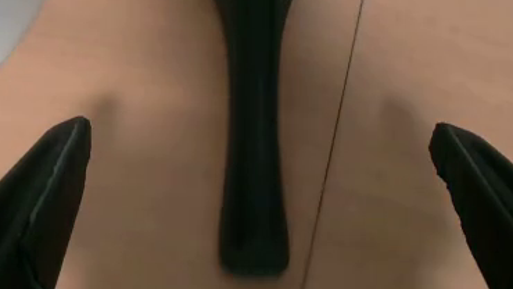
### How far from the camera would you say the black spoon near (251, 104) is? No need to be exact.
15cm.

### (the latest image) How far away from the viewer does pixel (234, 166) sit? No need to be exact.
15cm.

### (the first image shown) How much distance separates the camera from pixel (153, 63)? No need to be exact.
16cm.

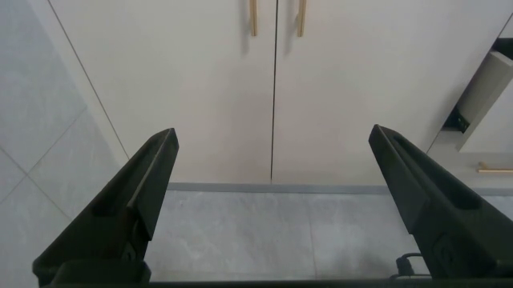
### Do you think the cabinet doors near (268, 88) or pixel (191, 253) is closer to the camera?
The cabinet doors near (268, 88).

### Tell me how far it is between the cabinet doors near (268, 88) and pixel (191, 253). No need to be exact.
50cm.

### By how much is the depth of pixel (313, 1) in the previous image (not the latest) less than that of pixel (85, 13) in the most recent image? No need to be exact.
27cm.

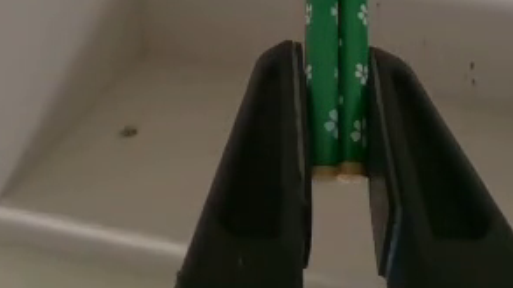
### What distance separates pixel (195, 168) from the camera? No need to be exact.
24cm.

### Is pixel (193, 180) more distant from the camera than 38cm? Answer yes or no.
No.

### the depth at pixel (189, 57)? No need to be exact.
32cm.

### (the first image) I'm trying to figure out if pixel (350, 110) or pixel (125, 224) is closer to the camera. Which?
Pixel (125, 224).

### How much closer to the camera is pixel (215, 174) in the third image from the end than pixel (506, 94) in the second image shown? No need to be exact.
32cm.

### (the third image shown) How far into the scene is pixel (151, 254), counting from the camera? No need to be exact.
21cm.

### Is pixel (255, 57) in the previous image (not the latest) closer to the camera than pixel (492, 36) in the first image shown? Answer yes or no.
No.

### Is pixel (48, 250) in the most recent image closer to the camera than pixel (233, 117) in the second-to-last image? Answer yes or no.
Yes.

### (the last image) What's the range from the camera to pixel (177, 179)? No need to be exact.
24cm.

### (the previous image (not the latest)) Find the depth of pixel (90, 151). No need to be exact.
63cm.

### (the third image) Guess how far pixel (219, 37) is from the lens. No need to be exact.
32cm.

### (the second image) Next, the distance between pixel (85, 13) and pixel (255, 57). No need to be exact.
30cm.

